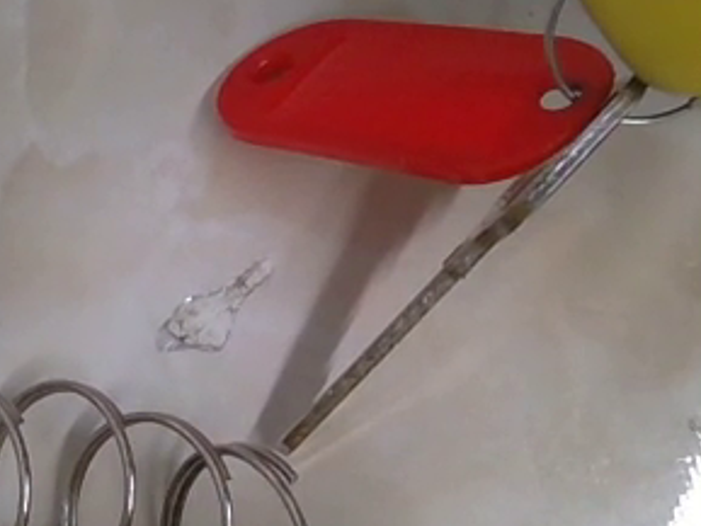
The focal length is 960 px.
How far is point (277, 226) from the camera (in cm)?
11.9
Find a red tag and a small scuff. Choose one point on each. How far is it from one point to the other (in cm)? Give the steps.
Red tag: at (445, 103), depth ≈ 9.7 cm
Small scuff: at (197, 326), depth ≈ 11.4 cm
Gap across the image ≈ 3.5 cm
Depth gap = 11.4 - 9.7 = 1.7 cm
Distance = √(gap across the image² + depth gap²) = √(3.5² + 1.7²) = 3.9 cm
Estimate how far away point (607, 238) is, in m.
0.121
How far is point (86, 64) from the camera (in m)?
0.123
